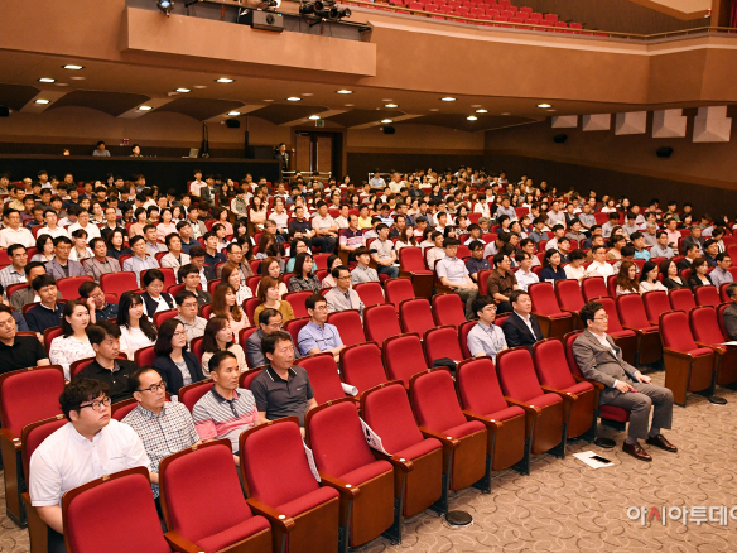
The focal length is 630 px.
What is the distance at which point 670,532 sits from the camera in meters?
3.05

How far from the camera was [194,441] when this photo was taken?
9.02 feet

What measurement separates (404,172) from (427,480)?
48.4ft

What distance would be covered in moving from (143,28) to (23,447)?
598 centimetres

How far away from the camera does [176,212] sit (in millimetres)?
7725

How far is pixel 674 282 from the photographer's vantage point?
637cm

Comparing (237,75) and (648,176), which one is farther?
(648,176)

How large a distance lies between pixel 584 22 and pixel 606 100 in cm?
334

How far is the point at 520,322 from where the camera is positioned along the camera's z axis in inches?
180

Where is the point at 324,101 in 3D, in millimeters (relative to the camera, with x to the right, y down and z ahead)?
(-804, -3221, 11575)

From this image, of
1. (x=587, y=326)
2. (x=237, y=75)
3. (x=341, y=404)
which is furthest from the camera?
(x=237, y=75)

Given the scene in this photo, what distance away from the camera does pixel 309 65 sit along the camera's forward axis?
835 cm

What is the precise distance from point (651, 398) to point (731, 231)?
7719 mm

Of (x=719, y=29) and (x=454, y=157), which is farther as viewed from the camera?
(x=454, y=157)

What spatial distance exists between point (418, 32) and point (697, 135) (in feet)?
20.3

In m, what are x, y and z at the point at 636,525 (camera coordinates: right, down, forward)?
(1.32, 1.22, 3.09)

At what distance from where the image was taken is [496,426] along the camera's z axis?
10.9ft

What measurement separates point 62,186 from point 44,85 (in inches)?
83.2

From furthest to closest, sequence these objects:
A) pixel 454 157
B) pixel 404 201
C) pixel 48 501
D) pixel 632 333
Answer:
pixel 454 157 → pixel 404 201 → pixel 632 333 → pixel 48 501

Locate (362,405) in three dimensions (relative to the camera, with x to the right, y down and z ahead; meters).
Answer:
(-0.03, 0.62, 3.01)

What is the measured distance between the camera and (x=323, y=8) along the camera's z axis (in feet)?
26.9

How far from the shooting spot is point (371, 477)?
2725mm

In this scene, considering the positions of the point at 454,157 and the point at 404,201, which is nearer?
the point at 404,201
